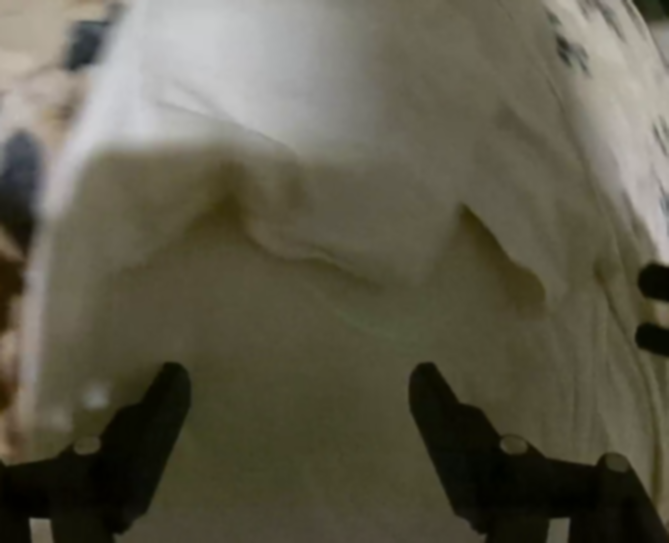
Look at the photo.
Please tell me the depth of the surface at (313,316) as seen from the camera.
14.4 centimeters.
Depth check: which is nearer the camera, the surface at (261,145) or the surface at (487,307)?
The surface at (261,145).
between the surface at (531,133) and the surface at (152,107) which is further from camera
The surface at (531,133).
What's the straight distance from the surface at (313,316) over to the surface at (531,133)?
18.1 centimeters.
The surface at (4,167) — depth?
10.8 centimeters.
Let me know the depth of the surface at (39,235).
11.0 centimeters.
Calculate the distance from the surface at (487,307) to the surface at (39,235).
19.7 centimeters.
